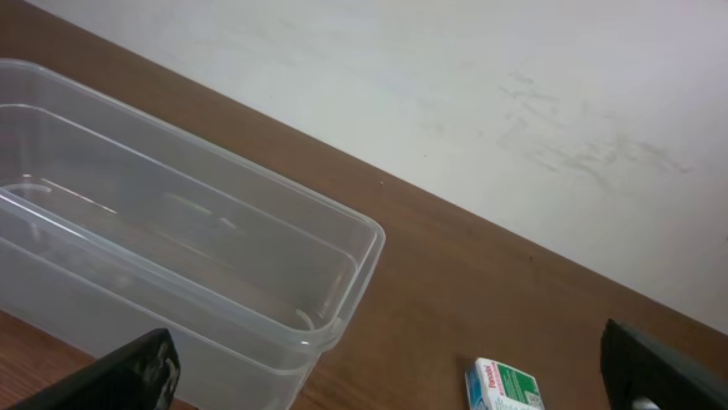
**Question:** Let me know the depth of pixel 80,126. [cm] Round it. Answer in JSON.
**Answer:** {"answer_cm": 33}

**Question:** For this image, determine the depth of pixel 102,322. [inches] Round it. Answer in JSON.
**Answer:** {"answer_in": 9}

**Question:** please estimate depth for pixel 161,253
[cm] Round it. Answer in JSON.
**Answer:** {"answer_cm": 33}

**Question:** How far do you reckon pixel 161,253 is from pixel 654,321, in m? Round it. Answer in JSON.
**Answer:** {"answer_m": 0.62}

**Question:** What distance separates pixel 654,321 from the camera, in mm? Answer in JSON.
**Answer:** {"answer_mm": 554}

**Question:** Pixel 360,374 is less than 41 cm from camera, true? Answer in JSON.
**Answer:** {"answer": true}

